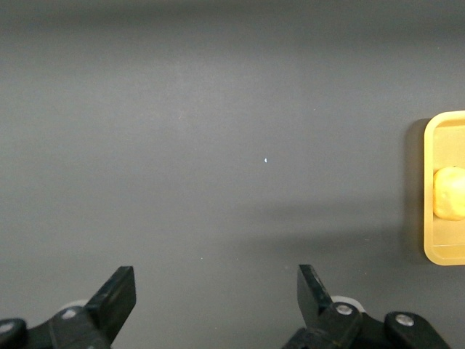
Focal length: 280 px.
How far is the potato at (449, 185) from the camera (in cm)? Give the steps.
Real size ~ 9.1 cm
Endpoints: (449, 166), (449, 220)
Size in the image = 220 - 166 = 54 px
Distance from the camera = focal length * real size / size in the image = 280 * 9.1 / 54 = 47.2 cm
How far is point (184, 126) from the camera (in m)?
0.504
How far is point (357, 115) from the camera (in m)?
0.490
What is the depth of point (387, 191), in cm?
50.5
